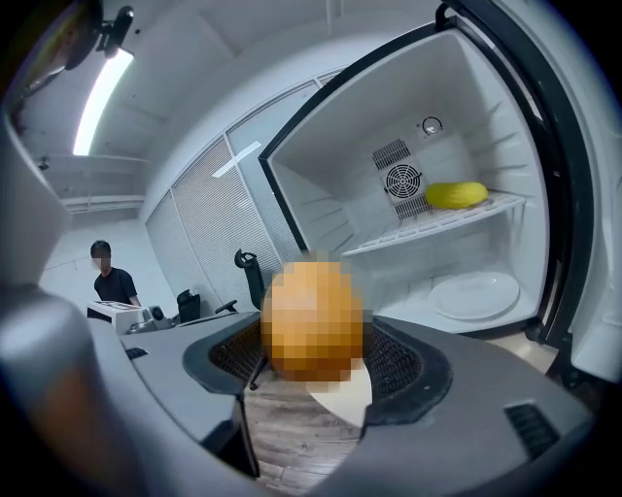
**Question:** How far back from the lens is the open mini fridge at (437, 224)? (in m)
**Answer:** 0.18

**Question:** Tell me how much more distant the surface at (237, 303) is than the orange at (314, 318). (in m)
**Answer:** 1.51

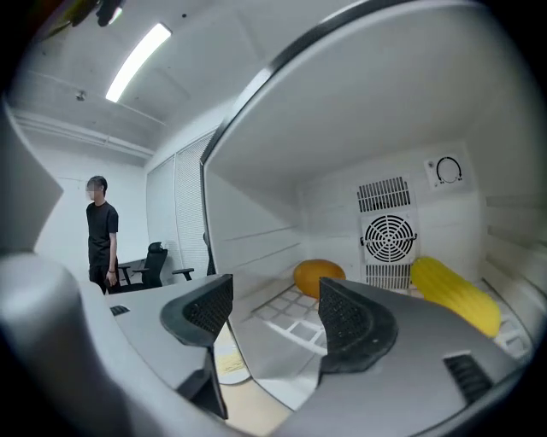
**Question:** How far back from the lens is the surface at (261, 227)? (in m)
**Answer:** 0.22

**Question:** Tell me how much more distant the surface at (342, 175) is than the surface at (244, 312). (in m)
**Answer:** 0.04

